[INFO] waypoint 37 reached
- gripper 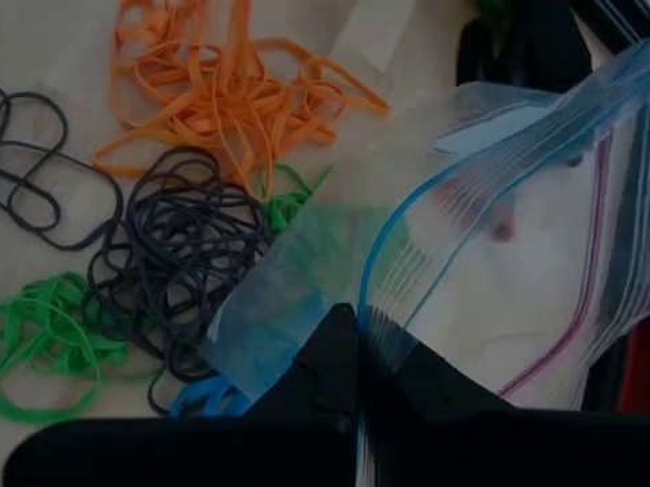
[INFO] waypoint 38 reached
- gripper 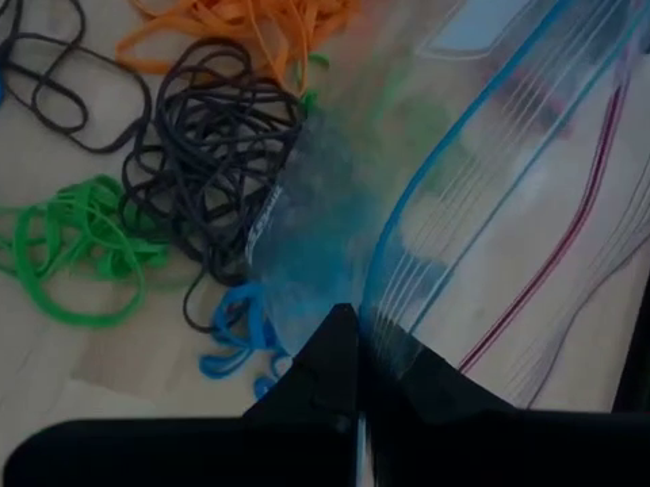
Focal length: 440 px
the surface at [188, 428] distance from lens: 3 centimetres.
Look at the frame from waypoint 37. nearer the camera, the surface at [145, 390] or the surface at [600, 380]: The surface at [145, 390].
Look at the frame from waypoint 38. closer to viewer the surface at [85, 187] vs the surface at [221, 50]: The surface at [85, 187].
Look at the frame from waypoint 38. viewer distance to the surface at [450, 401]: 6 centimetres.
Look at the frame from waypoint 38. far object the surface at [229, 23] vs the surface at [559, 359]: The surface at [559, 359].
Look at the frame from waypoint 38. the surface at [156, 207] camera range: 21 centimetres.
